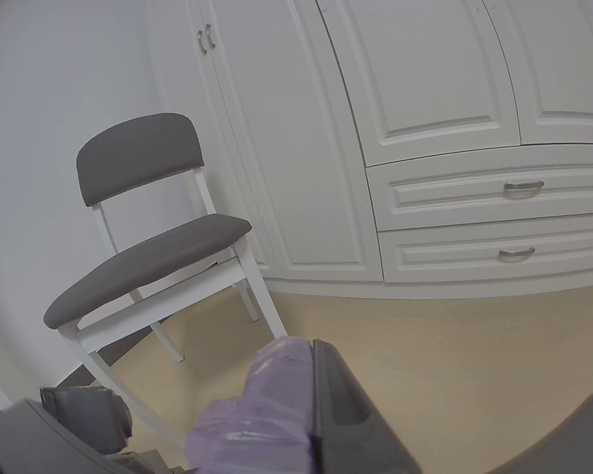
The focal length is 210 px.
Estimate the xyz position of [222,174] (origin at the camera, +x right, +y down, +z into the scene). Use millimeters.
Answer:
(-286, -238, 759)

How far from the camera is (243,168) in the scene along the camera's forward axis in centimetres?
69.7

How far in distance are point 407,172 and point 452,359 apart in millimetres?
476

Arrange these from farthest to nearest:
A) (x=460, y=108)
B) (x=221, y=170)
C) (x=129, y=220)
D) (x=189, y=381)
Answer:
(x=129, y=220) > (x=221, y=170) > (x=189, y=381) > (x=460, y=108)

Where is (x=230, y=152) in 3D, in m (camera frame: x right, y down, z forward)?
(-0.237, -0.299, 0.695)

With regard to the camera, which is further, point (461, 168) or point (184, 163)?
point (184, 163)

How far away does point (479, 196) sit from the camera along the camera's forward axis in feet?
1.279

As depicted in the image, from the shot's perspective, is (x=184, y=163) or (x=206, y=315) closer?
(x=184, y=163)

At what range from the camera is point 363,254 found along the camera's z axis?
62.1 cm

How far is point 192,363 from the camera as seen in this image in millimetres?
619

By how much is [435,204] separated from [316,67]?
47.3 centimetres

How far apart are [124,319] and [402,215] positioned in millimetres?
632

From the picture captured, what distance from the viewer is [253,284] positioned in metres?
0.351

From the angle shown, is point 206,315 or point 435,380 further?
point 206,315

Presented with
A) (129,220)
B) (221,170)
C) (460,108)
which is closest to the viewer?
(460,108)

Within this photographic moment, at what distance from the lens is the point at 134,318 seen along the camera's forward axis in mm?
257

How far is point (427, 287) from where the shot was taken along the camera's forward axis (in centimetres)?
56.6

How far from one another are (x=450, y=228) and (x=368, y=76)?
43.5cm

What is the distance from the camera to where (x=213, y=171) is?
0.776 meters

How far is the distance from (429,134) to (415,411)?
61.5cm

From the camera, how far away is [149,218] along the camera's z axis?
0.920 meters

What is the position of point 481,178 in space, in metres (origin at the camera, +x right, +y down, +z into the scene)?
(0.435, -0.141, 0.371)

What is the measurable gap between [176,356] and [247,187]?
2.198ft
